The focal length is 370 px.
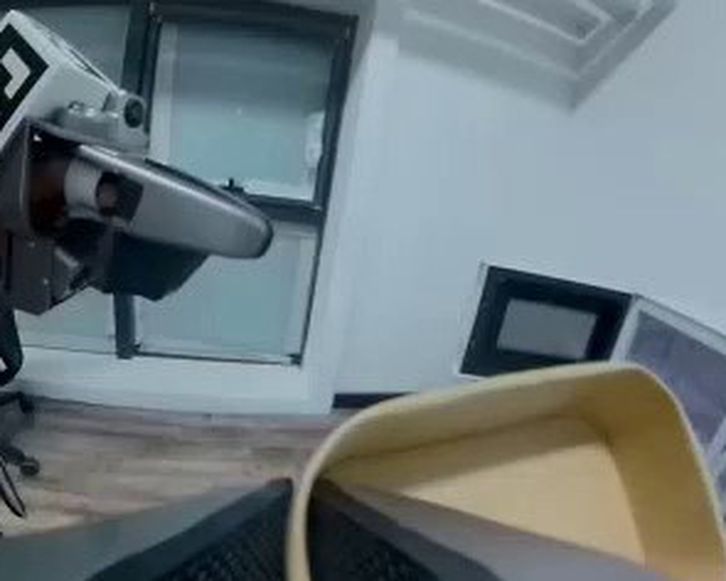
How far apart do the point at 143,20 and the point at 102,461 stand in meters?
1.72

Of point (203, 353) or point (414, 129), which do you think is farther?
point (203, 353)

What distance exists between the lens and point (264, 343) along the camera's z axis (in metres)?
1.80

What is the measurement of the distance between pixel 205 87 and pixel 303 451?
158.0cm

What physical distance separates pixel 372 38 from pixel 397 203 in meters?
0.64

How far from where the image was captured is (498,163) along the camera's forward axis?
1564mm

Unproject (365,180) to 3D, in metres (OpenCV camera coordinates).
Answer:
(0.015, -0.418, 1.398)

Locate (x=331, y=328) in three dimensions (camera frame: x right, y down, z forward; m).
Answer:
(-0.132, 0.161, 1.553)

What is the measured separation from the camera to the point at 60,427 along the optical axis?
1144 mm

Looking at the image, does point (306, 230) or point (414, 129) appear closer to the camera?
point (414, 129)

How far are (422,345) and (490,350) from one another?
0.97 m

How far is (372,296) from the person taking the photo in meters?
1.58

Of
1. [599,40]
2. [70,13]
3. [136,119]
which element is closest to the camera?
[136,119]

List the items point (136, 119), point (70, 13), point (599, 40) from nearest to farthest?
point (136, 119), point (70, 13), point (599, 40)

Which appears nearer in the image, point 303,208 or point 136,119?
point 136,119

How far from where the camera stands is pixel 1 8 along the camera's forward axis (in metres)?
0.91

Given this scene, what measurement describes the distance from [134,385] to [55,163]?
1.58 metres

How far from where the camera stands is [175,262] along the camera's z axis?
203mm

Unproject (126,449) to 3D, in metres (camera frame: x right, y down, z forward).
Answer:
(-0.879, 0.613, 1.170)

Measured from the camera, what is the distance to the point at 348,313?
1.55m

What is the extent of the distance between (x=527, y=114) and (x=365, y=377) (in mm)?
1397

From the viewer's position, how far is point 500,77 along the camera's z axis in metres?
1.46

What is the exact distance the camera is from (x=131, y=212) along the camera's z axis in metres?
0.15
